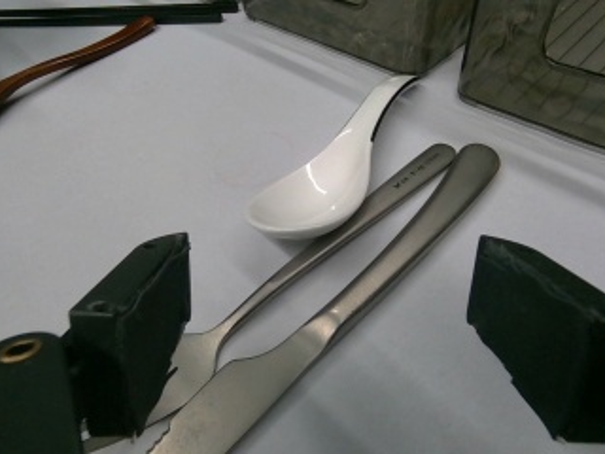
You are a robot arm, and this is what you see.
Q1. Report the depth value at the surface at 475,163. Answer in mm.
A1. 174 mm

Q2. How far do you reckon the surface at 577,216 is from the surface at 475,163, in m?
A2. 0.042 m

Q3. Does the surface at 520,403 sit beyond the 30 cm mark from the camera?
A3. no

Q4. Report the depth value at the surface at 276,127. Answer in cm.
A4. 21.1 cm

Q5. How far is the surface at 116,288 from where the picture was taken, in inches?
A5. 2.6 in

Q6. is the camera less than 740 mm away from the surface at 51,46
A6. yes

